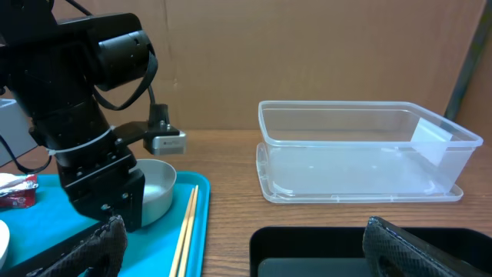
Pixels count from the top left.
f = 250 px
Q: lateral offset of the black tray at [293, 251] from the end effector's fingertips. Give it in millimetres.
Roughly 56mm to the right.
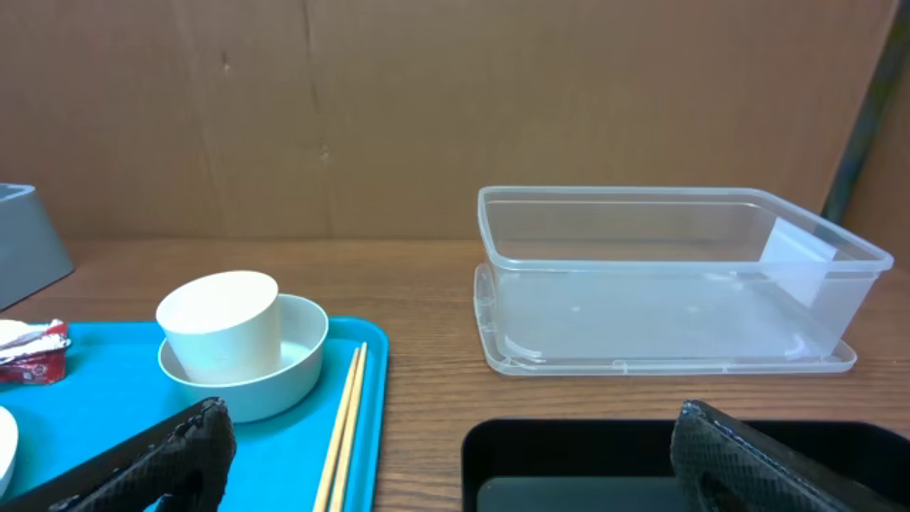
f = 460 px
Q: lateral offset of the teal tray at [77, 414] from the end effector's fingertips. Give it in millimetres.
Roughly 279mm to the left.
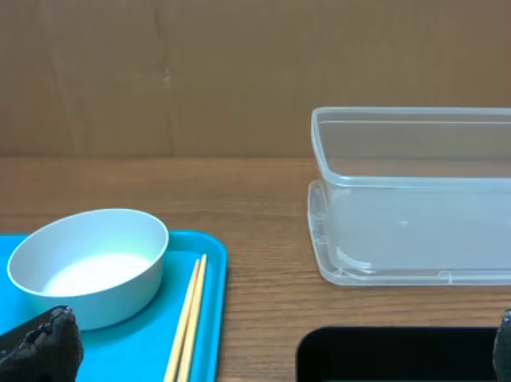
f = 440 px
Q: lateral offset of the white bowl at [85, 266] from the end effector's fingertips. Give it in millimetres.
Roughly 184mm to the left.
